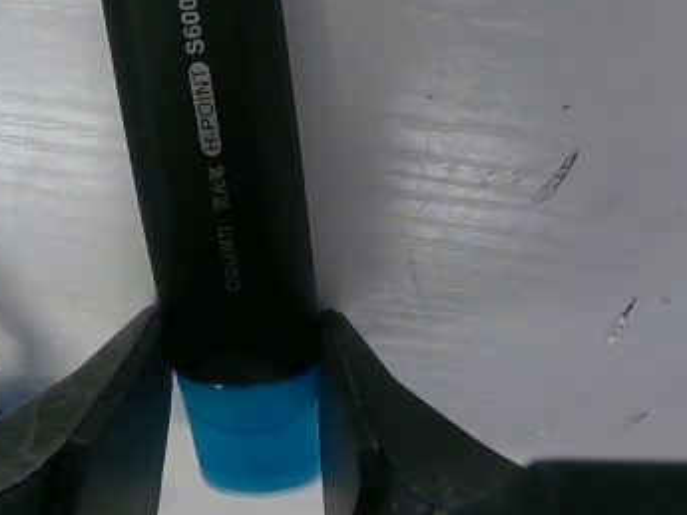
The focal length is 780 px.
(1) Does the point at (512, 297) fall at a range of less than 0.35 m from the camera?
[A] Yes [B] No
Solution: A
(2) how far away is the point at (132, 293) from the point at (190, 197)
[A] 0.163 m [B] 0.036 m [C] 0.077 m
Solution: B
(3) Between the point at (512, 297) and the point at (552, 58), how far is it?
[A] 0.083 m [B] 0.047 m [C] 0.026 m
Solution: B
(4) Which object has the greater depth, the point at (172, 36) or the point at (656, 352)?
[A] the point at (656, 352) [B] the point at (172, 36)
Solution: A
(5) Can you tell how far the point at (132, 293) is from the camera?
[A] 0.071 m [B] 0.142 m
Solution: B
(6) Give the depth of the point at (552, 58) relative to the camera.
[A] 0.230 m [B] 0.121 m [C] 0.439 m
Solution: B
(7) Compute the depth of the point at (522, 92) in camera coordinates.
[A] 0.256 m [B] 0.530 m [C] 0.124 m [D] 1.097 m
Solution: C
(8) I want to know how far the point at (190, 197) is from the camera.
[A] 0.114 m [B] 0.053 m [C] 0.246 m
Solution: A
